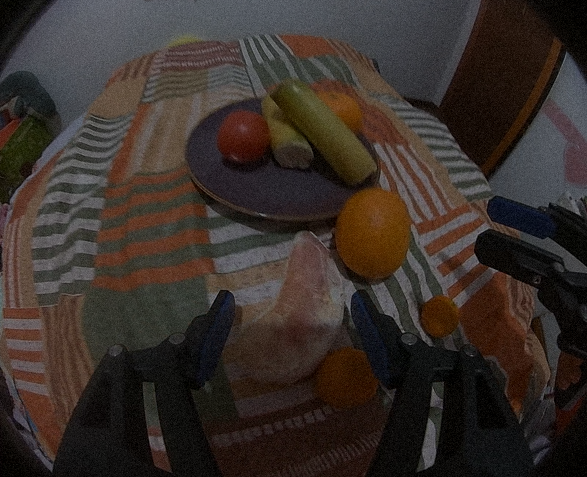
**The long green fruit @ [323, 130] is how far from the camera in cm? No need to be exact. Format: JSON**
{"answer_cm": 17}

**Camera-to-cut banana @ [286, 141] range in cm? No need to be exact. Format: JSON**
{"answer_cm": 18}

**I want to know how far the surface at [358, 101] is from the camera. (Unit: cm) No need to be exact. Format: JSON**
{"answer_cm": 32}

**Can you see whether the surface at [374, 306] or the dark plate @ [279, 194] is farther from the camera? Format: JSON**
{"answer": "dark plate @ [279, 194]"}

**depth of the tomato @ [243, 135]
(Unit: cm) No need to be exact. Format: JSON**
{"answer_cm": 17}

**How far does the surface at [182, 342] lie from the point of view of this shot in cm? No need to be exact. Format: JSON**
{"answer_cm": 7}

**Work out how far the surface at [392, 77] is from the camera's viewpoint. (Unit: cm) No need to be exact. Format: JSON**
{"answer_cm": 132}

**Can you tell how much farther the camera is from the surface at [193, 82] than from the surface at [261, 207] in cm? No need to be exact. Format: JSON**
{"answer_cm": 13}

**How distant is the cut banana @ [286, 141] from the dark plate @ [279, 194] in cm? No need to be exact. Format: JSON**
{"answer_cm": 5}

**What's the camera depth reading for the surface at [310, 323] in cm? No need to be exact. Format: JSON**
{"answer_cm": 12}

